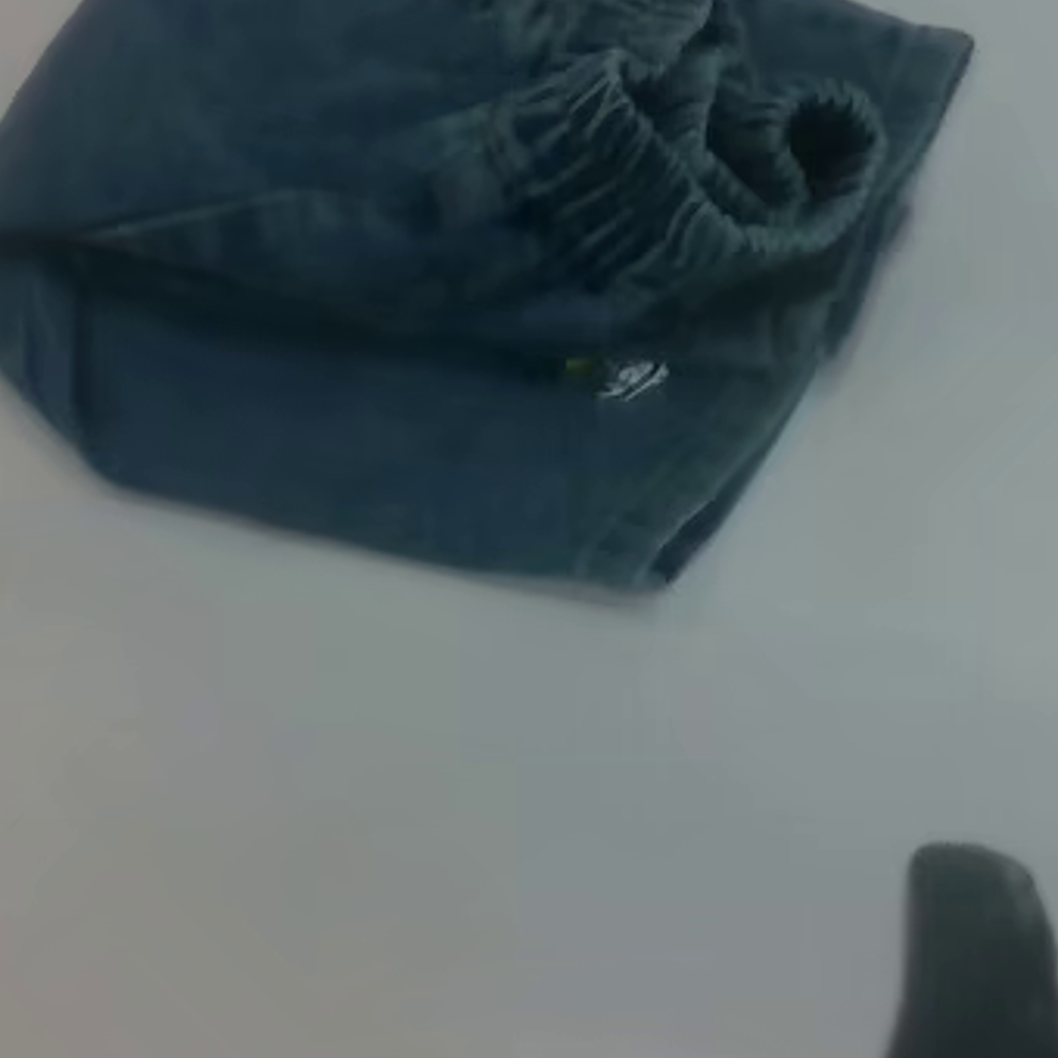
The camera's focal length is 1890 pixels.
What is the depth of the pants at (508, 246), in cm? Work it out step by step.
Real size ≈ 25.7 cm
Edge pixels: (47, 47), (813, 378)
Size in pixels = √((813 - 47)² + (378 - 47)²) = 834 px
Distance = focal length × real size / size in pixels = 1890 × 25.7 / 834 = 58.2 cm
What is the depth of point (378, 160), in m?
0.55
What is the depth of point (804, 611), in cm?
52.5
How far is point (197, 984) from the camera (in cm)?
45.8
